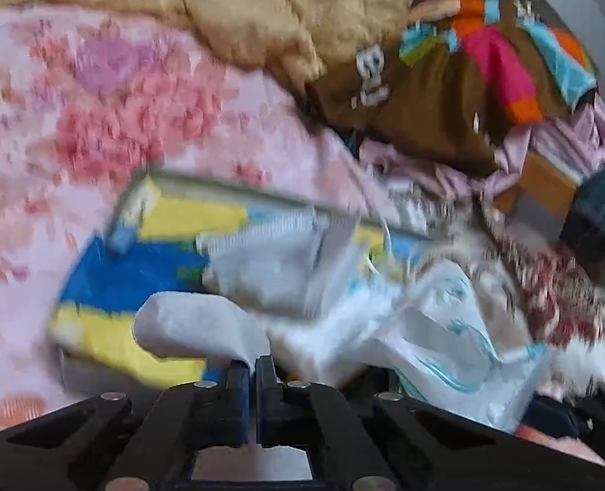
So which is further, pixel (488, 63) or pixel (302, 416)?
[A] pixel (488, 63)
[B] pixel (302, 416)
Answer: A
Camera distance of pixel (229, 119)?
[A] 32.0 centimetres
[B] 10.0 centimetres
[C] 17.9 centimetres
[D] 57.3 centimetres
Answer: D
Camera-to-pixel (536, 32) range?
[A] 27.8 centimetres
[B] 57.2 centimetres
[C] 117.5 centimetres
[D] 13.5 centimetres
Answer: B
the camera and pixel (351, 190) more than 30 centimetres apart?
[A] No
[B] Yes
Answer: B
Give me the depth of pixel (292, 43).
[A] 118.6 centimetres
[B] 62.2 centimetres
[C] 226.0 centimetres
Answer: B
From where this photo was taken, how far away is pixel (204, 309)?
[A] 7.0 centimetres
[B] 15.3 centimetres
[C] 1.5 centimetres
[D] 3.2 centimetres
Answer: B
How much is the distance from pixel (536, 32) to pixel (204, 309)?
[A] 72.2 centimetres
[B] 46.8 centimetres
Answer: A
